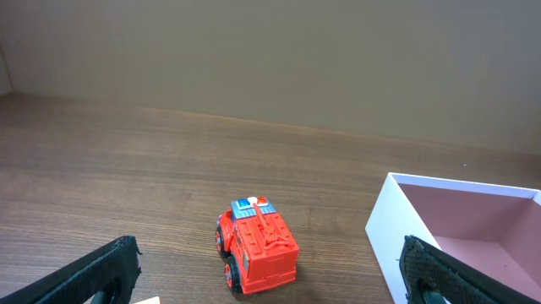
depth offset pixel 509,172 relative to pixel 188,166 (millimeters): 132
more remote of pixel 469,104 and pixel 292,288: pixel 469,104
lens-to-pixel 152,73 distance (millimeters): 579
sensor-to-pixel 131,250 distance (millimeters): 91
distance pixel 188,166 to pixel 152,73 (millimeters): 272
camera range to pixel 521,164 (millimeters): 606
